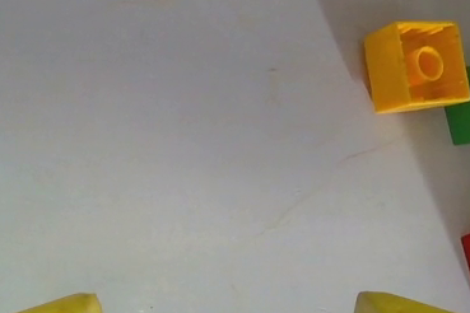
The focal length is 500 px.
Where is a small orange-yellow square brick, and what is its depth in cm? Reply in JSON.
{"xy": [415, 62], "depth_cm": 18.6}
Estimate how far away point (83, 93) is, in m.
0.16
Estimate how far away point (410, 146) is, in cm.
20.6
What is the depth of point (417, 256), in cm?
19.9
